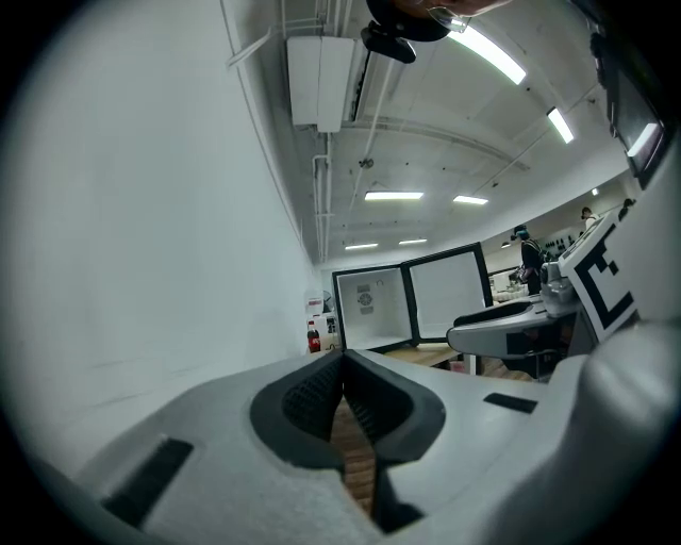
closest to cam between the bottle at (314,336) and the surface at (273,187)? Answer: the bottle at (314,336)
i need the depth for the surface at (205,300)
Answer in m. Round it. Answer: approximately 0.4 m
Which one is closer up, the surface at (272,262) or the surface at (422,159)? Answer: the surface at (272,262)
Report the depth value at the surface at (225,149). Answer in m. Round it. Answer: approximately 0.5 m
